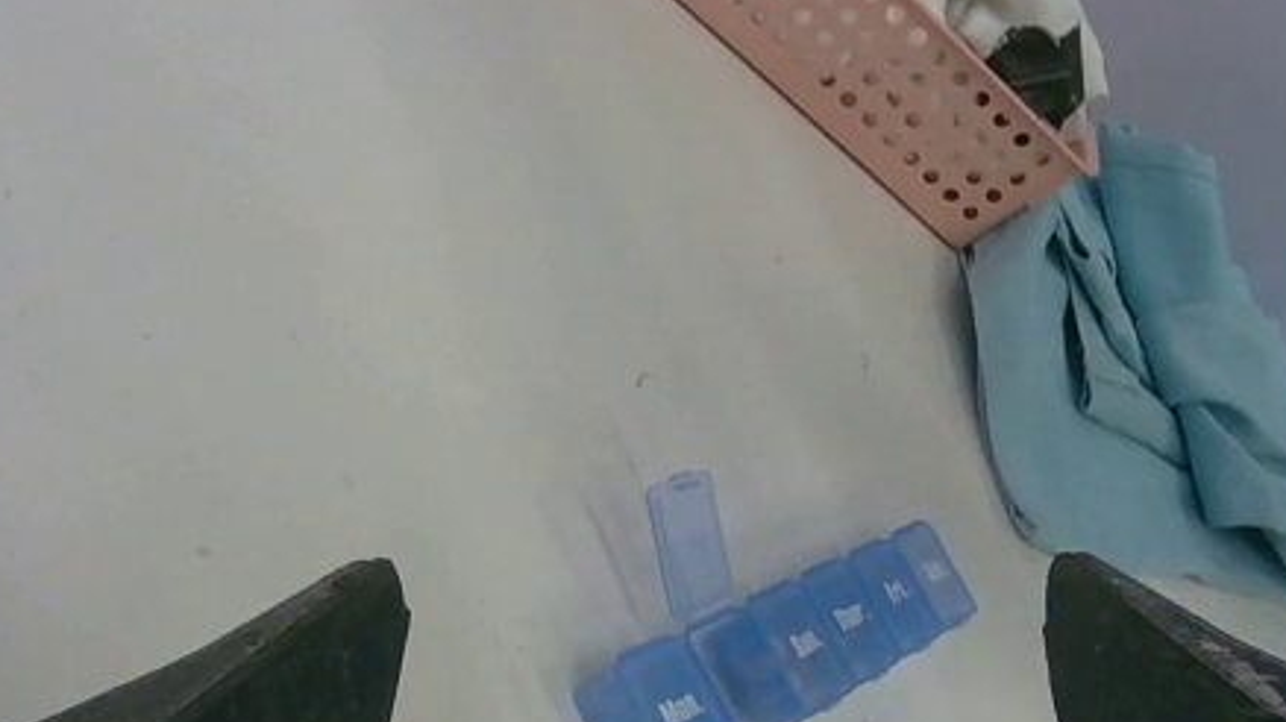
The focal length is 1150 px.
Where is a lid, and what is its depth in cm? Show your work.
Pixel: (682, 509)
Opposite edges: (676, 477), (704, 615)
Size in pixels = √((704 − 676)² + (615 − 477)²) = 141 px
Physical size ≈ 4.0 cm
Distance = focal length × physical size / size in pixels = 1150 × 4.0 / 141 = 32.6 cm
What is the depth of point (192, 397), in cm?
27.5
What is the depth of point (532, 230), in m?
0.39
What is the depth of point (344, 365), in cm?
31.0
